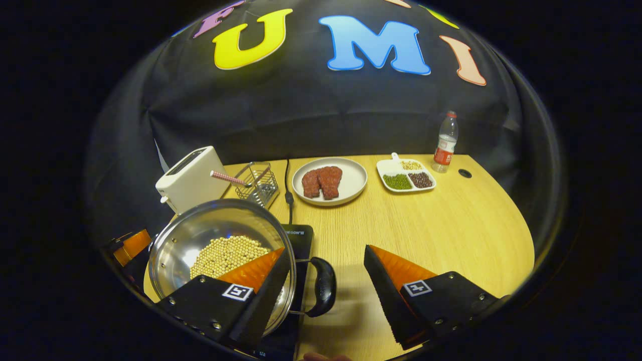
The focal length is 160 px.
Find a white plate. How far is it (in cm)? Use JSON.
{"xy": [355, 176], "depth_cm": 46.2}
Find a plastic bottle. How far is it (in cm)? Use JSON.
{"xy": [449, 131], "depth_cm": 34.9}
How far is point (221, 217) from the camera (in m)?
0.25
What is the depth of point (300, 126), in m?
0.53
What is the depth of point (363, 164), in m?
0.53
